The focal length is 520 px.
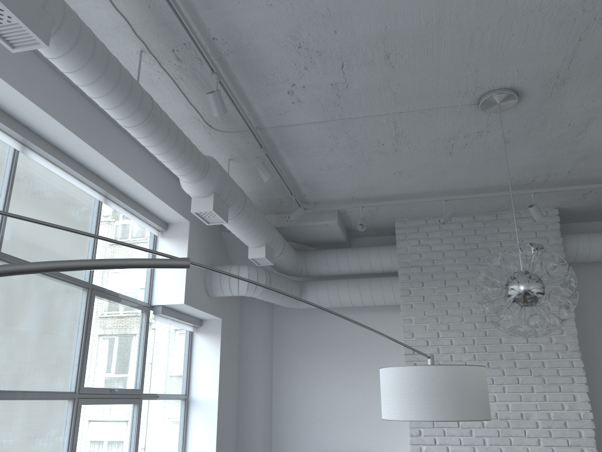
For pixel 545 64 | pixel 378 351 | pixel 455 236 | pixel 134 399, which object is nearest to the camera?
pixel 545 64

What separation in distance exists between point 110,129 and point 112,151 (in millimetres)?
154

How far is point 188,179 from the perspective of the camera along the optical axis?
346 centimetres

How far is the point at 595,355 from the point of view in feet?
17.8

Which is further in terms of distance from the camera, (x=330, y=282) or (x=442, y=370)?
(x=330, y=282)

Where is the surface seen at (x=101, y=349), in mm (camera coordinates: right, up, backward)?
(-12577, -7821, -32949)

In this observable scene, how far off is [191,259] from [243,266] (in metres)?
0.55

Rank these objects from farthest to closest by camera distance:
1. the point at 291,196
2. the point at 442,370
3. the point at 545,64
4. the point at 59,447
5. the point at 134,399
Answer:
1. the point at 59,447
2. the point at 291,196
3. the point at 134,399
4. the point at 545,64
5. the point at 442,370

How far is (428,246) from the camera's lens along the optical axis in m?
5.56

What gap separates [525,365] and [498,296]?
2.24 m

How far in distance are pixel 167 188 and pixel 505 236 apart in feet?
11.2

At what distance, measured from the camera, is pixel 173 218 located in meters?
4.80

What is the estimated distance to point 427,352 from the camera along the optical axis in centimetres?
523

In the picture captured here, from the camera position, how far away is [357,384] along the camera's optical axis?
5856 millimetres

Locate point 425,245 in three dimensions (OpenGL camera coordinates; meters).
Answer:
(1.33, -0.21, -5.57)

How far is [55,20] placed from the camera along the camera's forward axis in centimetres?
209

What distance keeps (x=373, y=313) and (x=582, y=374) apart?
2.18 meters

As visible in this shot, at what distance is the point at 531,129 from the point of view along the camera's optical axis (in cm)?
384

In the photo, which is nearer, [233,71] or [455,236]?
[233,71]

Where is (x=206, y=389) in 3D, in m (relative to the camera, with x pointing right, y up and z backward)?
(-0.96, -1.66, -5.31)

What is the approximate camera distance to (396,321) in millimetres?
5975

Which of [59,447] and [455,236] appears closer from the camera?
[455,236]

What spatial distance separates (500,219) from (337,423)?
2.84m
